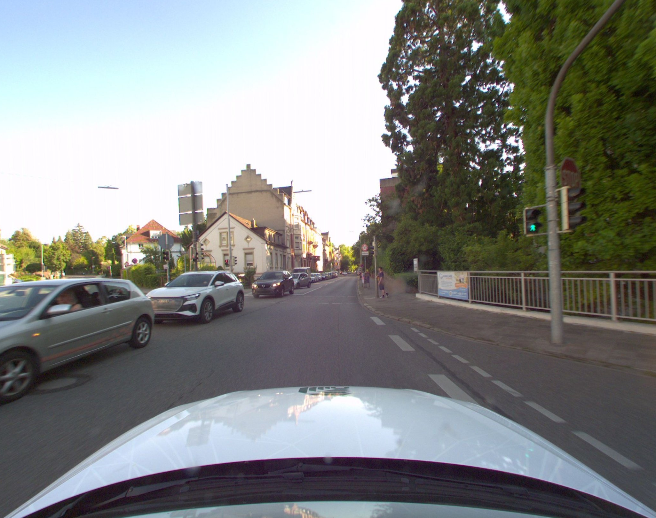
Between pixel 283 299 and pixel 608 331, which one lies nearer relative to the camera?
pixel 608 331

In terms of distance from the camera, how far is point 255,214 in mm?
53823

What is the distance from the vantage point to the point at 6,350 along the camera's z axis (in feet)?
11.7

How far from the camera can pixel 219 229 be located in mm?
42341

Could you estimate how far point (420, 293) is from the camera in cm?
1530

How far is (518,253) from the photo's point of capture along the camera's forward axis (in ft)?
41.8

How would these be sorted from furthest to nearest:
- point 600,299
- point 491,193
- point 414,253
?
point 491,193 > point 414,253 > point 600,299

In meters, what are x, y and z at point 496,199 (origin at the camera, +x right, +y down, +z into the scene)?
(12.90, -4.47, 24.46)

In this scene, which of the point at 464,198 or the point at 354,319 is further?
the point at 464,198

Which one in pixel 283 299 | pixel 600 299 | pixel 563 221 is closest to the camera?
pixel 563 221

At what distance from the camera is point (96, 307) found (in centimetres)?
508

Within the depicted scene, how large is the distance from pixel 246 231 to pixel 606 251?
128ft

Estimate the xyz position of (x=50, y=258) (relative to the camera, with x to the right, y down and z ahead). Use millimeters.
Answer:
(-54848, -97, 59597)

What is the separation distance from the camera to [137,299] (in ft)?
20.1

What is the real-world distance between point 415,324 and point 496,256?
6.29 metres

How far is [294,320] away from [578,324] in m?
7.48

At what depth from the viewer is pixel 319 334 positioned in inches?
297

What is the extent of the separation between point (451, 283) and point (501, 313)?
2.84 m

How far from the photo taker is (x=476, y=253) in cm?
1182

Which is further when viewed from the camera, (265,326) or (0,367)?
(265,326)

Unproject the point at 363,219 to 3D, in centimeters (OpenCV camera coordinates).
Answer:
(400, -452, 3624)

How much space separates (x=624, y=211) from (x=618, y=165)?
4.74 feet

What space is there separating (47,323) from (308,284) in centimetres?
2731
